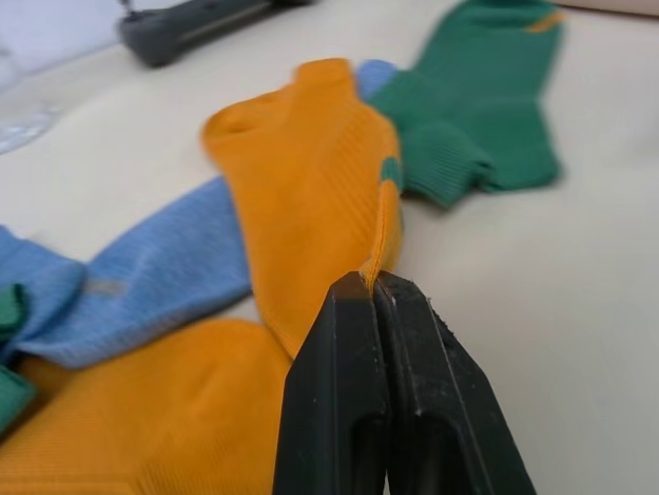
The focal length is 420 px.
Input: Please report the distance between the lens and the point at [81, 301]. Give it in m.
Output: 0.161
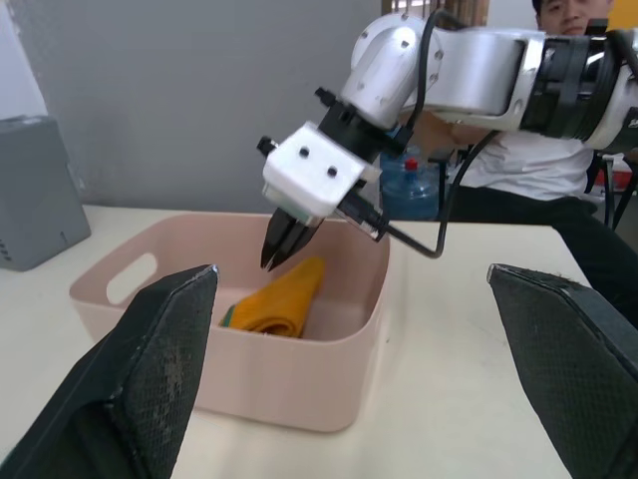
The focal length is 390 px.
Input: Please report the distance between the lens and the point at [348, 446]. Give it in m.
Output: 0.268
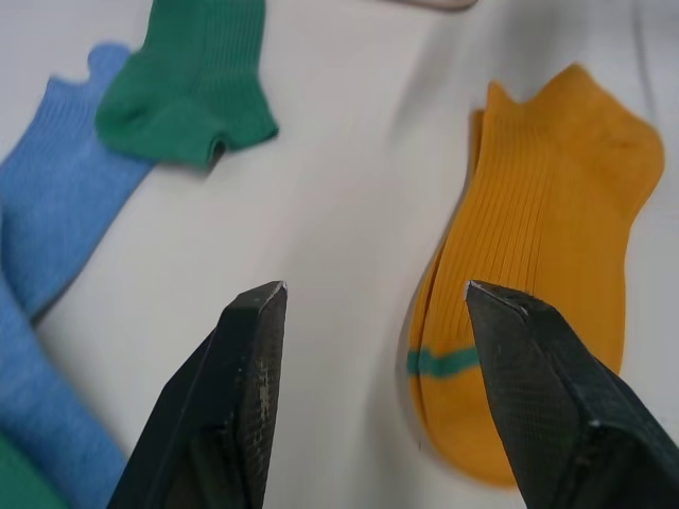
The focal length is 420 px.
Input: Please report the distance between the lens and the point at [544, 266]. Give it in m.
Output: 0.181
